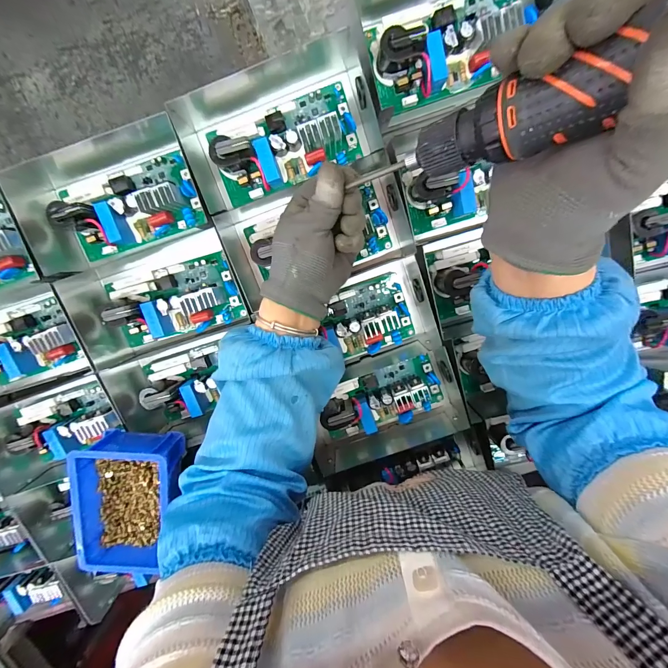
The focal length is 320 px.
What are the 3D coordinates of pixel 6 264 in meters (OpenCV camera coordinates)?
(-0.377, -0.080, 0.371)

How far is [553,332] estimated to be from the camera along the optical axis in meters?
0.219

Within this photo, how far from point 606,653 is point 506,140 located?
0.837 feet

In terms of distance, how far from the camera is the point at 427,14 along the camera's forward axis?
33.0 centimetres

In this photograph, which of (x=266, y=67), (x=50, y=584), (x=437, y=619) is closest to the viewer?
(x=437, y=619)

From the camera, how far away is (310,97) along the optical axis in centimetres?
34.8

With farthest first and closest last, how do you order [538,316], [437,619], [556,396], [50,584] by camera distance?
[50,584], [556,396], [538,316], [437,619]

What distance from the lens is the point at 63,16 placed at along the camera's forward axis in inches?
13.89

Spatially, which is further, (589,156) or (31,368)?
(31,368)

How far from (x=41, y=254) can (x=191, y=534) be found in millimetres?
369

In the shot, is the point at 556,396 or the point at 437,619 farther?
the point at 556,396

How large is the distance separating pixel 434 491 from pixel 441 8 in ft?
1.527

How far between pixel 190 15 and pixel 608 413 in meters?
0.558

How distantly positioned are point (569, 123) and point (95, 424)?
1.684 feet

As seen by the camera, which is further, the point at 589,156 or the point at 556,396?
the point at 556,396

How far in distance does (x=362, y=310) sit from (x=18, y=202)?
0.406m

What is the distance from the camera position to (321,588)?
8.13 inches

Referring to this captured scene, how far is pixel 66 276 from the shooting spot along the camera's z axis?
35.6cm

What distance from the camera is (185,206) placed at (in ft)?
1.191

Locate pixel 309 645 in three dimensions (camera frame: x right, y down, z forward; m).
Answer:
(-0.014, 0.173, 0.179)

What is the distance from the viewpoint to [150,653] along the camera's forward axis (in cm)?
18.9

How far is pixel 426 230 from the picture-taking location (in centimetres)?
37.8

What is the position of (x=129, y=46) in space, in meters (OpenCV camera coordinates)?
(-0.228, -0.321, 0.360)
